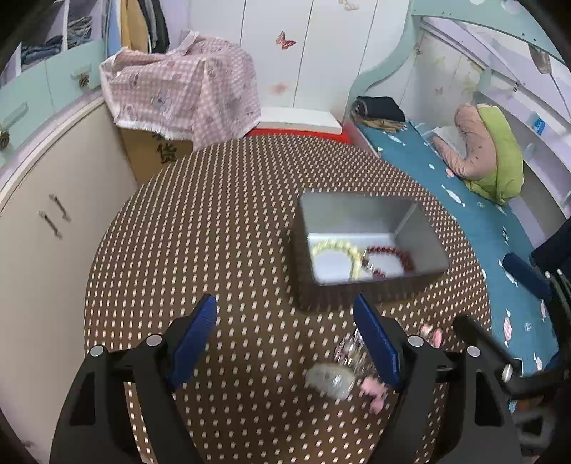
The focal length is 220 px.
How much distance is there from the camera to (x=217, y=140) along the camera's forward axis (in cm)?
74.5

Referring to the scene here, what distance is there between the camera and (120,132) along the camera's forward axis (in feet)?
2.25

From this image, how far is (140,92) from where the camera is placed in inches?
21.83

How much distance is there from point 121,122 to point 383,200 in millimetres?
941

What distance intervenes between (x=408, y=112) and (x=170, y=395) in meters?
1.97

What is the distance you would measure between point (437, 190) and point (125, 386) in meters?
1.25

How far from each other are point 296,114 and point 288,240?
1.33 m

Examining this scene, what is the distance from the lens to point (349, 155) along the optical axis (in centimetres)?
39.5

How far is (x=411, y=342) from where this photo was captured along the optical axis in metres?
0.07

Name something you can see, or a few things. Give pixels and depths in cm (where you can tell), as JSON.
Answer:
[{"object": "gray box", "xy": [360, 214], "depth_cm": 23.8}, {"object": "yellow ring", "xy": [339, 255]}, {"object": "dotted table", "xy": [228, 221], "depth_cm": 26.4}, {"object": "red ring", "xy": [391, 259]}]

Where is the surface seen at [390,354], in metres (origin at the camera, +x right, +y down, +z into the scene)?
(0.039, 0.043, 0.068)

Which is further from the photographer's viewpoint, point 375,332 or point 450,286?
point 450,286

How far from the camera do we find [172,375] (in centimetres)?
5.8

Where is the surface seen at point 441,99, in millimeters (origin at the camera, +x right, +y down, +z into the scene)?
(1269, -1148, 1192)

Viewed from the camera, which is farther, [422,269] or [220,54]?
[220,54]

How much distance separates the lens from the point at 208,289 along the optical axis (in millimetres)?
209

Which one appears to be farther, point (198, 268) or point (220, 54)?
point (220, 54)

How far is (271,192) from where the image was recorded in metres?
0.30
